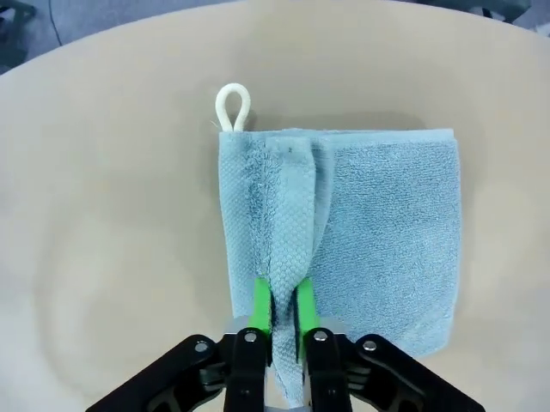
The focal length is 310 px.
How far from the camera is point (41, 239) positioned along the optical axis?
0.716 feet

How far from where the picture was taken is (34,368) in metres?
0.250

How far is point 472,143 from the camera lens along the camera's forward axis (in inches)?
8.02

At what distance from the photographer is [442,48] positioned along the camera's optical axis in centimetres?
19.0

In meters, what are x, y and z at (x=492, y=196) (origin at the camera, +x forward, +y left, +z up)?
(0.212, -0.177, 0.013)

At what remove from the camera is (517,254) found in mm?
222

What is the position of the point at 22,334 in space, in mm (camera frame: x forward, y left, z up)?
(241, 279, -134)

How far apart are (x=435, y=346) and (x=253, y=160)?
0.599ft

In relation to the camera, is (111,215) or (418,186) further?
(111,215)

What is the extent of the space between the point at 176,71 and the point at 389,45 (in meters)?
0.152

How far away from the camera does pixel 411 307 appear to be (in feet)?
0.617

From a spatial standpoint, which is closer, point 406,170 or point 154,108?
point 406,170

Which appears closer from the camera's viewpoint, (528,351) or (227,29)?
(227,29)

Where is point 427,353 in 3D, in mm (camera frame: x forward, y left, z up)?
(194, -111, -104)

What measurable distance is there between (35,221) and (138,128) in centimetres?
13.2

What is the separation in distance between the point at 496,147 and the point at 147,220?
278mm

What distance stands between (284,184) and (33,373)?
37.2cm

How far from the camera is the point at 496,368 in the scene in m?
0.248

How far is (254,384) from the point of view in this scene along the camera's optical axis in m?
0.080

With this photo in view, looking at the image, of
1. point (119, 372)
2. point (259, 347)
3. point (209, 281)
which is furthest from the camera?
point (119, 372)

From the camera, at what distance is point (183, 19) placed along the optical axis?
0.610 feet

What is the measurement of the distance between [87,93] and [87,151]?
45 mm

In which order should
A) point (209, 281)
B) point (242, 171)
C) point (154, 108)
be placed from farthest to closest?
point (209, 281) > point (154, 108) > point (242, 171)
